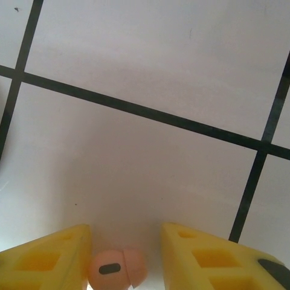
Distance between end-effector fingertips and the coral-pink earbud at column 116, row 269?
13 millimeters.
